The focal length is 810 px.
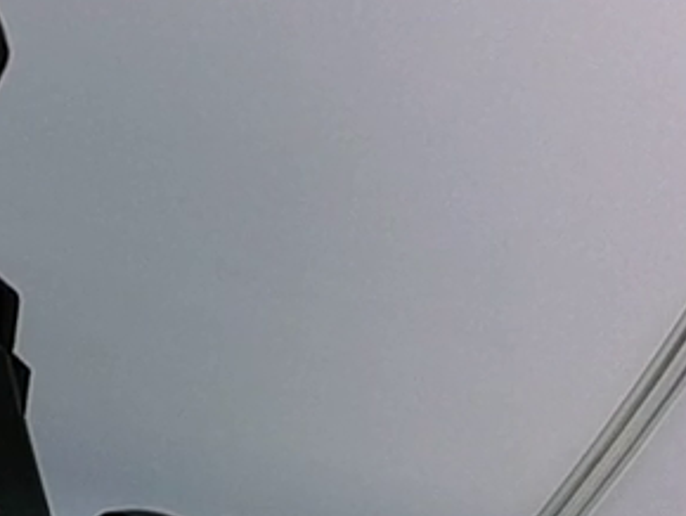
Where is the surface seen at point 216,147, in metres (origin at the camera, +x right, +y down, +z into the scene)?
(-0.080, -0.070, 0.507)

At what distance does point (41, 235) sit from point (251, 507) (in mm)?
306

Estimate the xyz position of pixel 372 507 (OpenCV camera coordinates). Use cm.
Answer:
(3.0, 22.5, 70.9)

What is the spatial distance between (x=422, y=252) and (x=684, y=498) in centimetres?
35.2

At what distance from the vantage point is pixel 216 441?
0.614 m

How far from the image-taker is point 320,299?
58.7 centimetres

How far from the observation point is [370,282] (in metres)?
0.594

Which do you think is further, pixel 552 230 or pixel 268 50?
pixel 552 230

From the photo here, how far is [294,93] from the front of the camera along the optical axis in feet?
1.666

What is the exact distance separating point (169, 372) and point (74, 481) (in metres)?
0.124

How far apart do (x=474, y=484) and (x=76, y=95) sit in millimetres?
506

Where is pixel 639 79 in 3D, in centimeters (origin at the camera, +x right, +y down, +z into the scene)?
(23.2, -13.8, 59.0)

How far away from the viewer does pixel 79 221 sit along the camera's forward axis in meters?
0.498

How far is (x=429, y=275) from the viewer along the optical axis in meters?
0.609

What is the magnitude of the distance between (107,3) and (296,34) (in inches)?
4.65

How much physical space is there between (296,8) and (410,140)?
12.4 cm

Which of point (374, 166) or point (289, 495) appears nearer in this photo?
point (374, 166)

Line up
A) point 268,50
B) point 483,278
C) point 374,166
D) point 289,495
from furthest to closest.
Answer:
point 289,495
point 483,278
point 374,166
point 268,50

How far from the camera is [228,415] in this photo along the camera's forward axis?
1.990 feet

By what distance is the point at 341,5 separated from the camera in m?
0.491

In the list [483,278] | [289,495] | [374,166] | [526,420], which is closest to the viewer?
[374,166]

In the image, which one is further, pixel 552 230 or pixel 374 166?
pixel 552 230

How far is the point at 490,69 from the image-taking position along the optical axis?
0.546 meters
